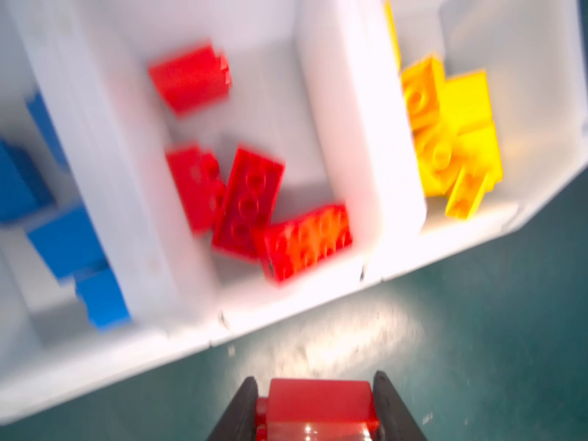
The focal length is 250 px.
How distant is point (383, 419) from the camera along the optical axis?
0.224 ft

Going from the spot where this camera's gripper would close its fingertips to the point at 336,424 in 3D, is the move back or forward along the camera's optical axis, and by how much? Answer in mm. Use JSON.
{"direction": "back", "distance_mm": 17}

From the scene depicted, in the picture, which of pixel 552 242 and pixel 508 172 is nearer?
pixel 508 172

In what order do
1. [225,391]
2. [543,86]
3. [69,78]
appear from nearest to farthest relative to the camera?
1. [69,78]
2. [543,86]
3. [225,391]

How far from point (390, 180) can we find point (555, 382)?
11.88 inches

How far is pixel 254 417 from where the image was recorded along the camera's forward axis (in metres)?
0.079

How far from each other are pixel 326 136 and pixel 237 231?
0.085 meters

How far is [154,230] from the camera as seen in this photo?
0.361 feet

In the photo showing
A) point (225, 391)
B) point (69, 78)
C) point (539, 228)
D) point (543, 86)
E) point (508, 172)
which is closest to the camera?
point (69, 78)

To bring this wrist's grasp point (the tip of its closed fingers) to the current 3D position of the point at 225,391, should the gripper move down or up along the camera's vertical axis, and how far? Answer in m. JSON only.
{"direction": "down", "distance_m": 0.070}

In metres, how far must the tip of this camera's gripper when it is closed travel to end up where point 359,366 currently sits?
0.138

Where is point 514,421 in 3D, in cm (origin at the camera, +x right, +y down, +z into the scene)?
(22.4, 19.0, 22.1)

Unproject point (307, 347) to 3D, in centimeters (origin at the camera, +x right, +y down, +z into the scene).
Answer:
(1.2, 9.8, 19.8)

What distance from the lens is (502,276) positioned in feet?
0.698

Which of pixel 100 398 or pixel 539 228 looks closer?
pixel 100 398

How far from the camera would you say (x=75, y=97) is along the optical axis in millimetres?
106

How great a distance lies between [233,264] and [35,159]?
138 mm

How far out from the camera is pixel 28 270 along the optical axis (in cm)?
17.6

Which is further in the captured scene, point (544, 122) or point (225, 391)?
point (225, 391)

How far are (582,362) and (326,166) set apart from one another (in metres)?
0.330

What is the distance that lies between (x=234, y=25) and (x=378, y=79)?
9.6cm

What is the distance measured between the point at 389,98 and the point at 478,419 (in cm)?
28.9

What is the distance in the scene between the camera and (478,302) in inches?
8.33

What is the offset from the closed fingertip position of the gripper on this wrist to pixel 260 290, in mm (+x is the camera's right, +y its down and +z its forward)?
(-29, -13, 70)

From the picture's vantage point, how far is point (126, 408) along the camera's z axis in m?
0.187

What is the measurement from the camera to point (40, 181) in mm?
171

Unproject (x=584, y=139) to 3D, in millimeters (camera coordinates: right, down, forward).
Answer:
(164, -43, 128)
